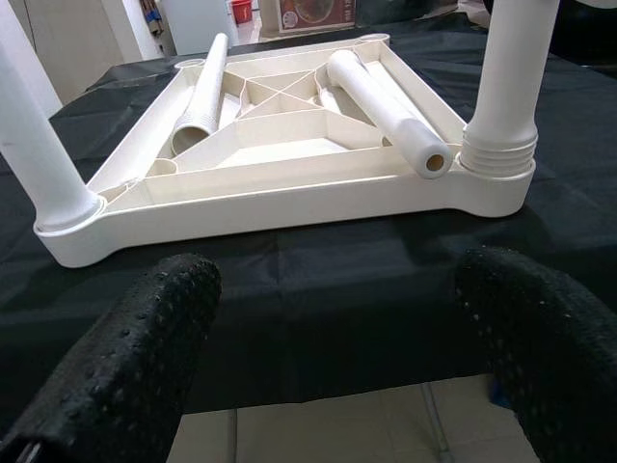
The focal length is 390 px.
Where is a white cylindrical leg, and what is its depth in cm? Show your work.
Position in the image: (499, 137)
Edge pixels: (481, 81), (538, 90)
Apparent size = √((538 − 481)² + (90 − 81)²) = 58 px
Actual size ≈ 3.5 cm
Depth = focal length × actual size ÷ apparent size = 390 × 3.5 ÷ 58 = 23.5 cm
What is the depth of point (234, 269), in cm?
29.1
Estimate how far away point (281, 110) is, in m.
0.479
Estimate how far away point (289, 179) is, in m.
0.340
